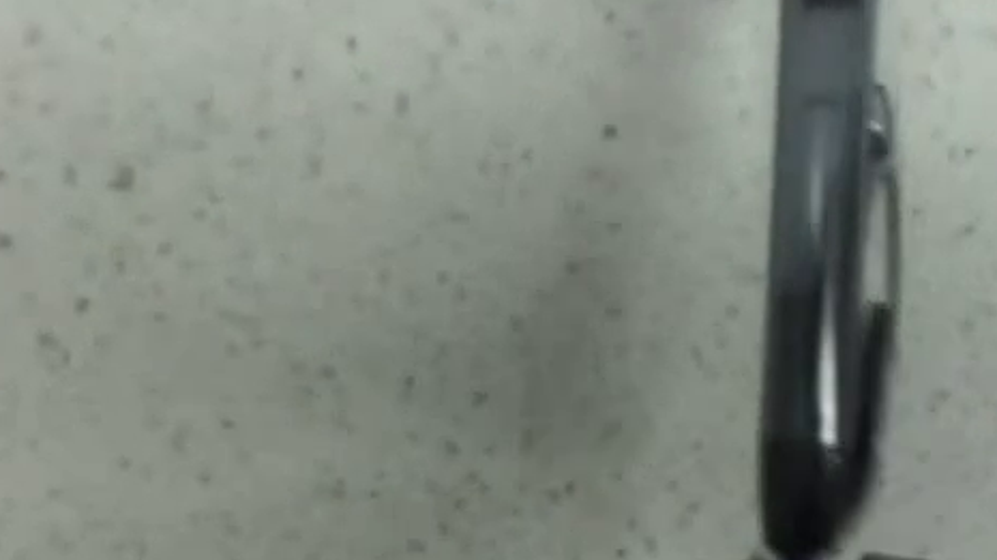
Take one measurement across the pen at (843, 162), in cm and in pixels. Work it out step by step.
Actual span ~ 1.3 cm
Edge pixels: (773, 160), (891, 164)
Span in the image = sqrt((891 - 773)**2 + (164 - 160)**2) = 118 px
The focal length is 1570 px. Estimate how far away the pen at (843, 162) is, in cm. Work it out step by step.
Distance = focal length * actual span / span in the image = 1570 * 1.3 / 118 = 17.3 cm
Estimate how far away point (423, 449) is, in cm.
21.1
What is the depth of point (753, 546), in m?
0.222
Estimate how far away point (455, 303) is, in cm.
20.3
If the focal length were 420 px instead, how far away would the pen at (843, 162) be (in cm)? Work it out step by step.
Distance = focal length * actual span / span in the image = 420 * 1.3 / 118 = 4.6 cm
